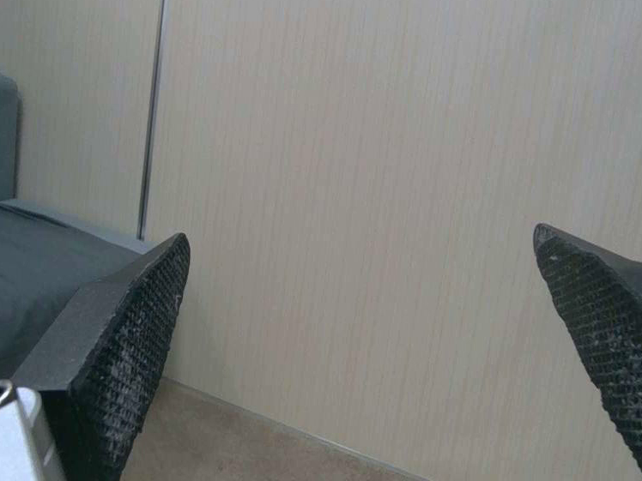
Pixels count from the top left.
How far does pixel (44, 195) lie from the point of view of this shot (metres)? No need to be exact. Roughly 1.21 m
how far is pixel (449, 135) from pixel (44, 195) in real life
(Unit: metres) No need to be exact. Roughly 1.12 m
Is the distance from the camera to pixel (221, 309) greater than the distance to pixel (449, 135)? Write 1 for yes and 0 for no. 1
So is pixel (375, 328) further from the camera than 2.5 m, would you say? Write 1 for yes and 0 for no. 0
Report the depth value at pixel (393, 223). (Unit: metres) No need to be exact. Roughly 0.98 m
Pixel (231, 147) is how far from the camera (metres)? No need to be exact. Roughly 1.07 m
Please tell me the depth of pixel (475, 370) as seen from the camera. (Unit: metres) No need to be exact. Roughly 0.96 m
